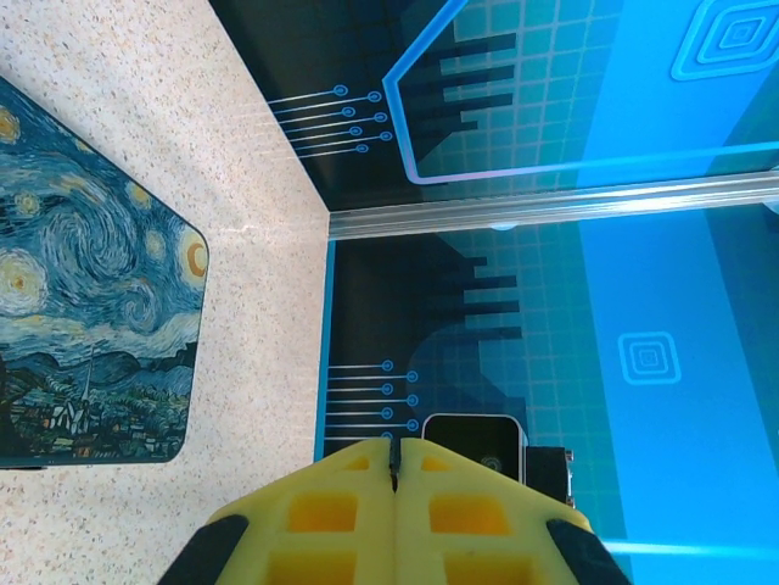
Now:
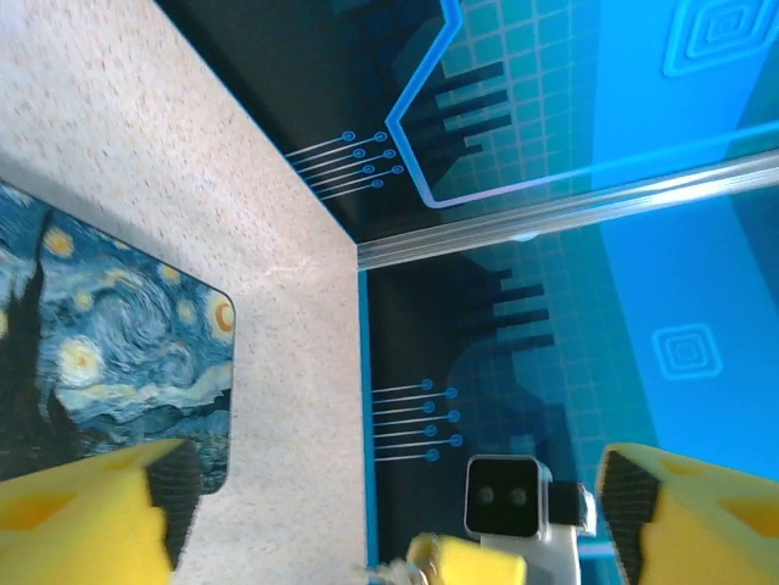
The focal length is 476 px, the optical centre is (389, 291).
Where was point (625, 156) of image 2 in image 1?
[615, 157]
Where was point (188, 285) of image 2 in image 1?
[159, 214]
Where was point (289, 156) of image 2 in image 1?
[272, 103]
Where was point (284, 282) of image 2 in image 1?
[254, 237]
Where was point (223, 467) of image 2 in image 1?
[180, 432]
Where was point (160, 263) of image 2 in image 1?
[128, 180]
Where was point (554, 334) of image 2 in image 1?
[522, 327]
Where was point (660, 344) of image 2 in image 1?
[624, 348]
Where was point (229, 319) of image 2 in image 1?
[202, 263]
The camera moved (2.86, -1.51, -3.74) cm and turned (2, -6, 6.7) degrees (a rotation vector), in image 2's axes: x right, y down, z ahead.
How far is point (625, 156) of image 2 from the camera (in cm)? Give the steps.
Same point in image 1: (615, 157)
Lens distortion: small
Without the rotation = (615, 157) rotated by (-2, 6, -6.7) degrees = (659, 138)
Shift in x = 659 - 625 = 34 px
Pixels from centre = 659 - 389 = 270 px
Depth = (focal length * move right - pixels from centre * move ahead) / shift = (476 * 2.86 - 270 * (-3.74)) / 34 = (1361.36 - (-1009.8)) / 34 = 2371.16 / 34 = 69.7 cm
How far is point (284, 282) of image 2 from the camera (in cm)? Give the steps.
Same point in image 1: (254, 237)
Lens distortion: small
Without the rotation = (254, 237) rotated by (-2, 6, -6.7) degrees = (302, 268)
Shift in x = 302 - 284 = 18 px
Pixels from centre = 302 - 389 = -87 px
Depth = (focal length * move right - pixels from centre * move ahead) / shift = (476 * 2.86 - (-87) * (-3.74)) / 18 = (1361.36 - 325.38) / 18 = 1035.98 / 18 = 57.6 cm
